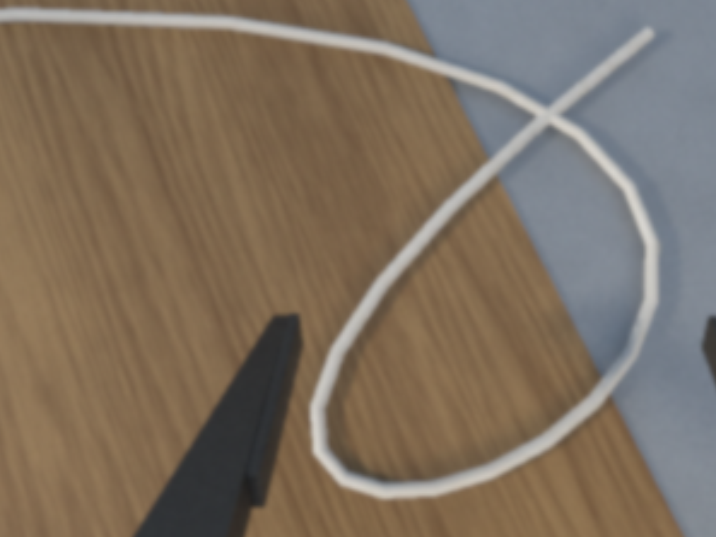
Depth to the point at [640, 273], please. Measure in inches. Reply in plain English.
Close to 7.9 inches.
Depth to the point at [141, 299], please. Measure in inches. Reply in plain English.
Close to 7.9 inches.
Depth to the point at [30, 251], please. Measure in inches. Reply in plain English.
Close to 8.0 inches.
